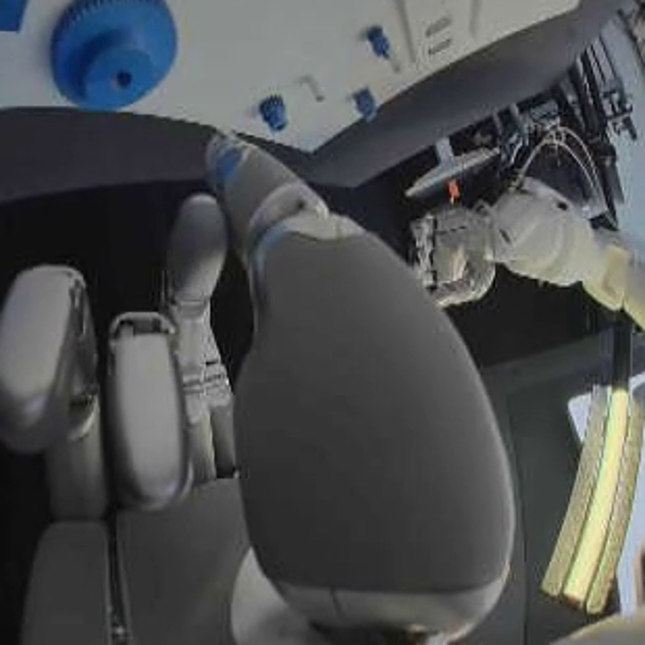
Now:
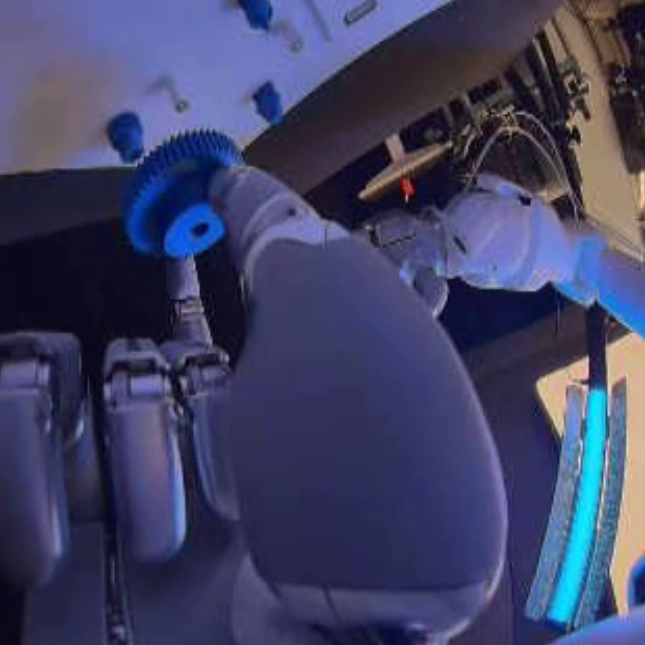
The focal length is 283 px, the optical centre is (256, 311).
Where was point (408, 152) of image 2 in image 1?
[457, 155]
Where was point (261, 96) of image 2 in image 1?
[361, 97]
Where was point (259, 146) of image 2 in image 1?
[344, 136]
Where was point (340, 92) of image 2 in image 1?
[412, 99]
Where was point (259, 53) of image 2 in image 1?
[371, 69]
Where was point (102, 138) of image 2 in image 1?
[256, 111]
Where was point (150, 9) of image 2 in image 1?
[320, 32]
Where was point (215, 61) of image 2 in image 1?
[341, 70]
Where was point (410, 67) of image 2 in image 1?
[469, 83]
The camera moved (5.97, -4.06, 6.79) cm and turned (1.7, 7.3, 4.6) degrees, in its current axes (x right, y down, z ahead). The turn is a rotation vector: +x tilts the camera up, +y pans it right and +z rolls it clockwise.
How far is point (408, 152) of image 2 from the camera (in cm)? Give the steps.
Same point in image 1: (457, 155)
Lens distortion: too large to triangulate
Depth ≈ 134.3 cm
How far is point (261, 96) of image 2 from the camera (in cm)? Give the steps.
Same point in image 1: (361, 97)
Lens distortion: too large to triangulate
Depth ≈ 20.6 cm
